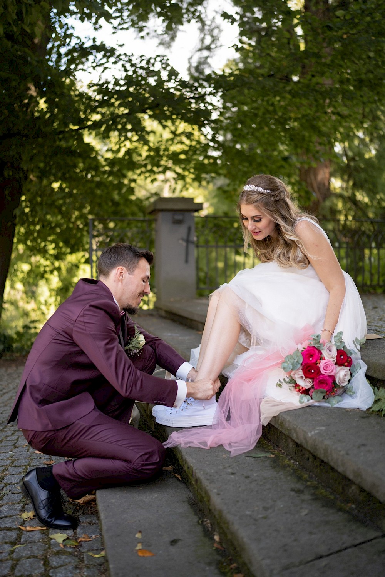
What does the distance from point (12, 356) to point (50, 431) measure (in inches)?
233

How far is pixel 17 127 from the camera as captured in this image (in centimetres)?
694

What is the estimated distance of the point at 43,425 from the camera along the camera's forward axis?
2572 mm

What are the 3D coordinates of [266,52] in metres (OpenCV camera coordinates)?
(1.18, -3.73, 7.81)

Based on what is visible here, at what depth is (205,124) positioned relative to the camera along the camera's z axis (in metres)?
8.09

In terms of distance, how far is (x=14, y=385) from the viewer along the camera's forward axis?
241 inches

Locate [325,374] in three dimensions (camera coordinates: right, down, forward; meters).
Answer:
(0.68, 0.44, 2.53)

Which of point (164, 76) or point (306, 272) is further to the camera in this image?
point (164, 76)

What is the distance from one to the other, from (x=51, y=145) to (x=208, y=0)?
12.5 feet

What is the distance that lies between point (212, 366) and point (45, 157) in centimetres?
567

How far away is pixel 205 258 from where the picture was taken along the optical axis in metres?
12.9

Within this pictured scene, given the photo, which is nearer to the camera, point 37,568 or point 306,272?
point 37,568

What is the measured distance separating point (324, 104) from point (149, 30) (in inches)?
132

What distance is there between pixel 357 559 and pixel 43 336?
1.83 m

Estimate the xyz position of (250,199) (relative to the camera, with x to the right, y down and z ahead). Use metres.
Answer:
(0.40, -0.62, 3.41)

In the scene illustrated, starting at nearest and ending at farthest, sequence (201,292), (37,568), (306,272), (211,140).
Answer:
1. (37,568)
2. (306,272)
3. (211,140)
4. (201,292)

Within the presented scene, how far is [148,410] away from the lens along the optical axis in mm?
3896

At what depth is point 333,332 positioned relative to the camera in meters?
3.10

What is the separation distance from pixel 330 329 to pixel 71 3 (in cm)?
476

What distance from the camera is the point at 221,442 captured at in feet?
8.81

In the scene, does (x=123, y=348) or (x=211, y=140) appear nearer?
(x=123, y=348)

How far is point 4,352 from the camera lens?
8.26 metres

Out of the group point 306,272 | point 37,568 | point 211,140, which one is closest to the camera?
point 37,568
